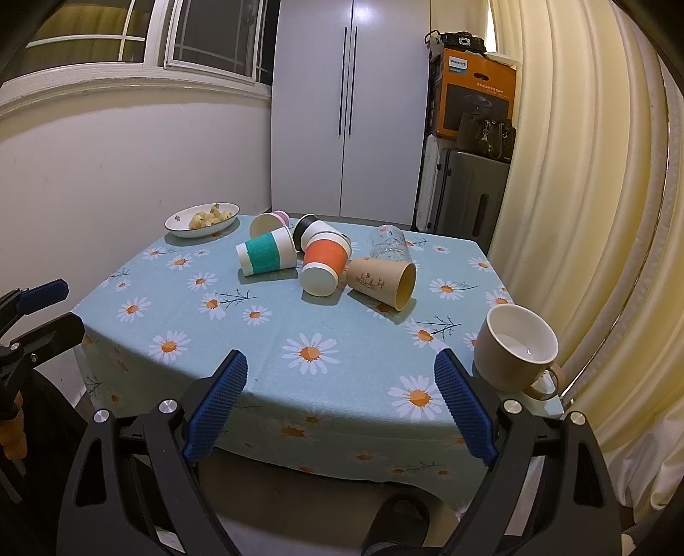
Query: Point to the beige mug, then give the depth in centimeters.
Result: column 515, row 355, 21 centimetres
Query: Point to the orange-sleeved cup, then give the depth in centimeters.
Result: column 323, row 267, 36 centimetres
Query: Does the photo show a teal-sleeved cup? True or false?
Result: true
